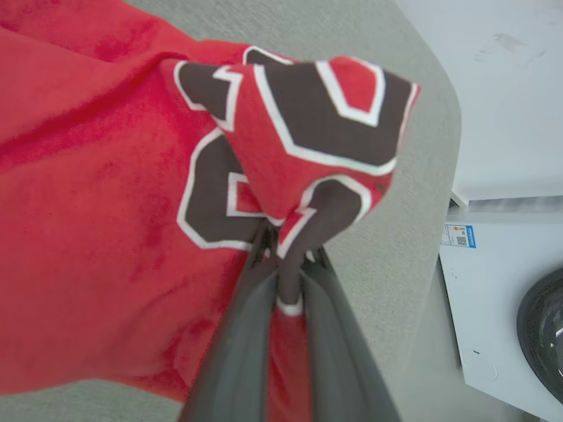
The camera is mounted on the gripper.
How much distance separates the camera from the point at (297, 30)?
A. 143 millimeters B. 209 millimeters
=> B
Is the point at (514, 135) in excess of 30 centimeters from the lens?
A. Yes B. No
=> A
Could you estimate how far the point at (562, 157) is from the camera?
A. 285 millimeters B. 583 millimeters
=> B
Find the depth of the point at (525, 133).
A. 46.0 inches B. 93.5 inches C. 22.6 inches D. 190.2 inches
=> C
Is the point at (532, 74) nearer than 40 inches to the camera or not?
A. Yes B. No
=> A
